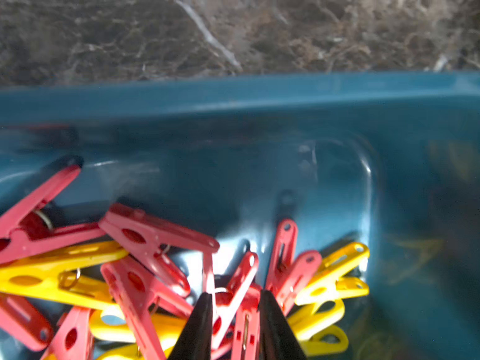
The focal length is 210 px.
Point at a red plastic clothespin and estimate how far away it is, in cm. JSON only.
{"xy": [71, 347], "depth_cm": 10.2}
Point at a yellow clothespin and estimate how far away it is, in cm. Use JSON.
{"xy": [328, 287], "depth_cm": 12.9}
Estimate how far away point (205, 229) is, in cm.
11.5
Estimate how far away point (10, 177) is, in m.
0.089
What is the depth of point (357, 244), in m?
0.138
